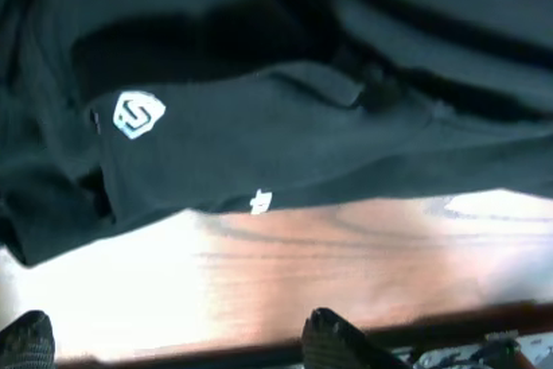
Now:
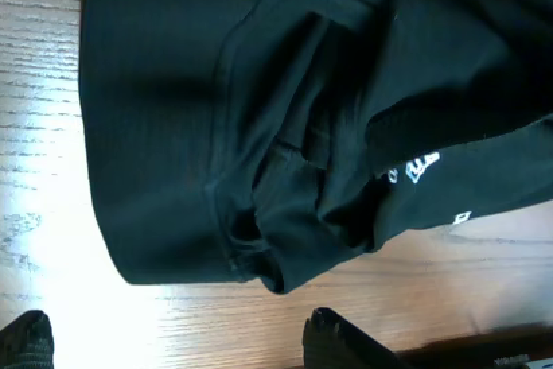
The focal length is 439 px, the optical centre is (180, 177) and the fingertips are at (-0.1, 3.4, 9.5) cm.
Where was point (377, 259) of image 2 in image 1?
[369, 231]
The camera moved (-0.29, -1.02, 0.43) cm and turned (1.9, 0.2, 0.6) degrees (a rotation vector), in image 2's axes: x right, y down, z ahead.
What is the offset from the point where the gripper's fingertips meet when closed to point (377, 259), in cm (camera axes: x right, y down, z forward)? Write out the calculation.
Same point in image 1: (369, 231)
Lens distortion: small
With the camera's turn undone = (369, 231) rotated by (-1.9, -0.2, -0.6) degrees = (369, 244)
Shift in y = 244 − 259 = -15 px
Pixels from centre = 244 − 177 = 67 px
Depth = (focal length × move down − pixels from centre × move ahead) ÷ shift = (439 × (-1.02) − 67 × 0.43) ÷ (-15) = (-447.78 − 28.81) ÷ (-15) = -476.59 ÷ (-15) = 31.8 cm
Right of the camera = (x − centre x) × depth ÷ focal length = (377 − 180) × 31.8 ÷ 439 = 14.3 cm
Down from the camera = (y − centre y) × depth ÷ focal length = (259 − 177) × 31.8 ÷ 439 = 5.9 cm
Offset = (right, down, depth) − fingertips = (14.3, 5.9, 31.8) − (-0.1, 3.4, 9.5) = (14.4, 2.5, 22.3) cm
Would closing now pinch that exact spot? no
